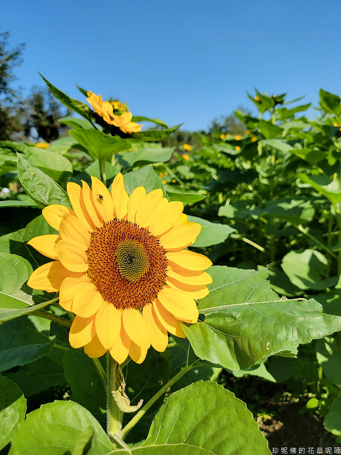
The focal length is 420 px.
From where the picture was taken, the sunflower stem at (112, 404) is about 17.0 in away.
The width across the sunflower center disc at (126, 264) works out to 3.0 in.
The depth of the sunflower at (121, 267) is 15.4 in.
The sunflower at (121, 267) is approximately 7.0 in in width.
